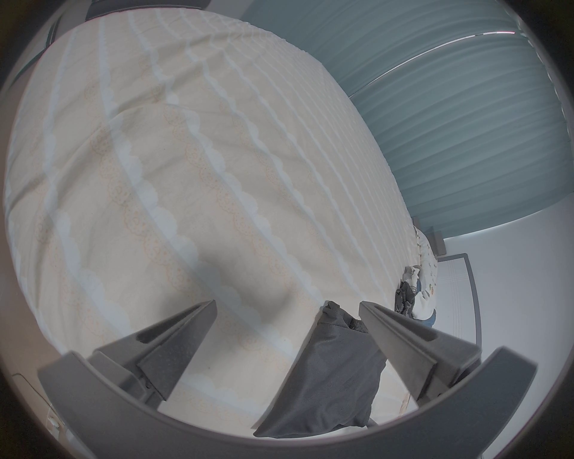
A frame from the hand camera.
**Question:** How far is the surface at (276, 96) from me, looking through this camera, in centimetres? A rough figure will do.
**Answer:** Around 25 centimetres.

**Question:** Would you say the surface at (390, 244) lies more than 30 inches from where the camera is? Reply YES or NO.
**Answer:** NO.

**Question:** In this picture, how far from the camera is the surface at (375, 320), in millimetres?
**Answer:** 72 millimetres, roughly.

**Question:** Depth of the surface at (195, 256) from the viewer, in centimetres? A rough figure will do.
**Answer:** I'd say 12 centimetres.

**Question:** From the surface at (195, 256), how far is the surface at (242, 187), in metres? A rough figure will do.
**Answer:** I'd say 0.09 metres.

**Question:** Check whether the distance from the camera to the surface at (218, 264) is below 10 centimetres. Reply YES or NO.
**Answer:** NO.

